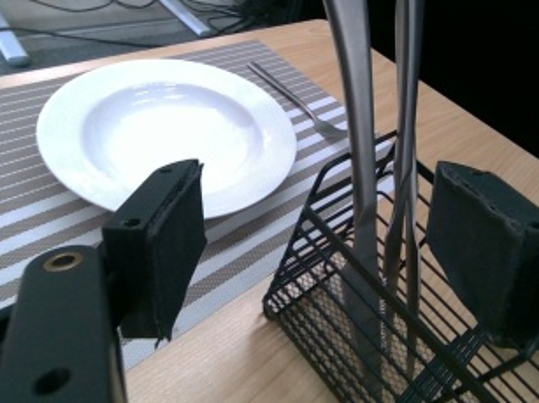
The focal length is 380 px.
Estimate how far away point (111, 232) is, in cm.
7.1
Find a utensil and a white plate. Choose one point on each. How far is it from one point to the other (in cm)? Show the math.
Utensil: at (325, 128), depth ≈ 43.4 cm
White plate: at (144, 114), depth ≈ 36.4 cm
Difference across the image ≈ 17.9 cm
Depth difference = 43.4 - 36.4 = 7.0 cm
Total distance = √(difference across the image² + depth difference²) = √(17.9² + 7.0²) = 19.2 cm
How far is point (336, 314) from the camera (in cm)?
27.6
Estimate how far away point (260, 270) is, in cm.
29.1
